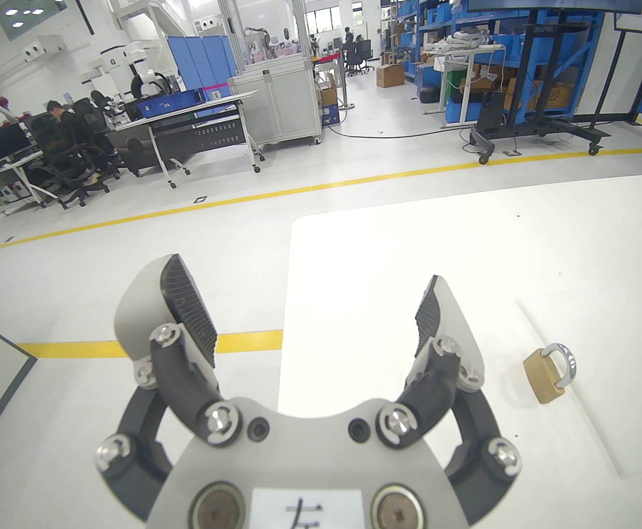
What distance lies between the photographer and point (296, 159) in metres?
2.676

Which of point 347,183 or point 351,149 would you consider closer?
point 347,183

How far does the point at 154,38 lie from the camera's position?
346.6cm

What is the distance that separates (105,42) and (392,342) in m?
5.503

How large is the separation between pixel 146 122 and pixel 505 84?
358.5 centimetres

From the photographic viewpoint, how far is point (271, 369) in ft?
3.356

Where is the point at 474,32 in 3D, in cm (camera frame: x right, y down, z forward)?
(174.5, -249.4, 232.8)

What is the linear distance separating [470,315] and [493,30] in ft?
12.693

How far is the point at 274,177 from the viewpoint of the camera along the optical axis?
2.439m

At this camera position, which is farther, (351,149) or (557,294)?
(351,149)

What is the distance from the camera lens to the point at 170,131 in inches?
95.19

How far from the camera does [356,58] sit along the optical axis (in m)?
5.217

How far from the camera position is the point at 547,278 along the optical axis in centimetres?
31.3

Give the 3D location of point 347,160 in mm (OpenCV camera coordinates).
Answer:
(354, -1051, 2404)

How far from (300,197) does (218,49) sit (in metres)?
2.781

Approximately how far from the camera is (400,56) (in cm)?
440.7

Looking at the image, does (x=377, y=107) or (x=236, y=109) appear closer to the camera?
(x=236, y=109)

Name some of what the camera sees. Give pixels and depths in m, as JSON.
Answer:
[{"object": "brass padlock", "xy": [550, 376], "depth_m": 0.210}, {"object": "white counter", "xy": [452, 249], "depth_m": 0.381}]
